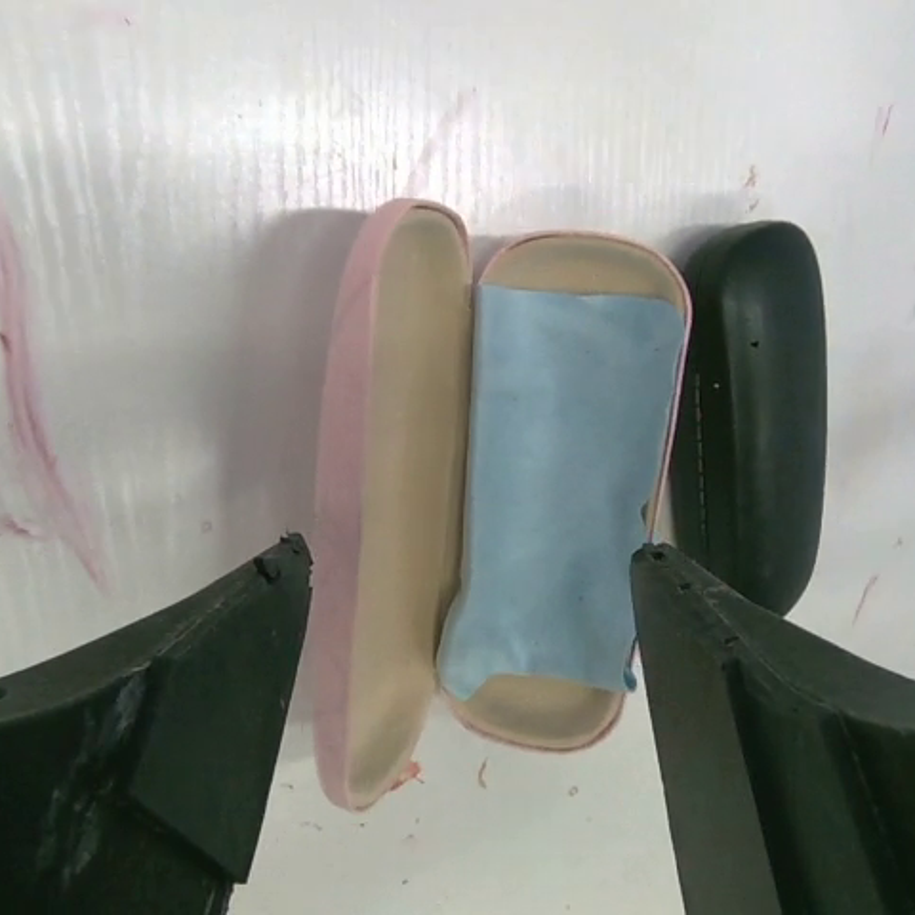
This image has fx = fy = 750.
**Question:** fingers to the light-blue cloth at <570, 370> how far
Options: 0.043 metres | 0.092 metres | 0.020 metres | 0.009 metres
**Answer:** 0.092 metres

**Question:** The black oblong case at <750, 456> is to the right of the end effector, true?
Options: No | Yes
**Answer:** Yes

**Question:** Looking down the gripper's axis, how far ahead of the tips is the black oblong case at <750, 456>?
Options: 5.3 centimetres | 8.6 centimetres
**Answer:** 8.6 centimetres

